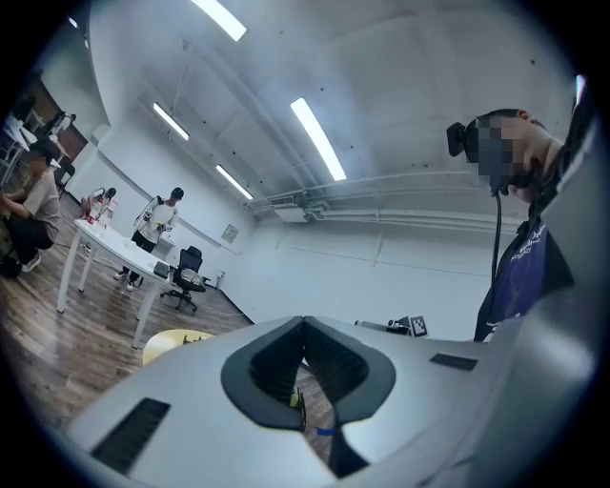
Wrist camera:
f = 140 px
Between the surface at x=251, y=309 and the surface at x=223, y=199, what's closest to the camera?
surface at x=251, y=309
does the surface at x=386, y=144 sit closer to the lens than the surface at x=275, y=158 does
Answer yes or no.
Yes.
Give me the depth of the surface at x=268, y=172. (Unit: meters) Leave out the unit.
3.79
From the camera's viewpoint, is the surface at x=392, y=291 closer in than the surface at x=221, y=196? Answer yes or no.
Yes.
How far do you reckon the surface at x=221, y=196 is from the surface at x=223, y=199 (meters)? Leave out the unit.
0.13
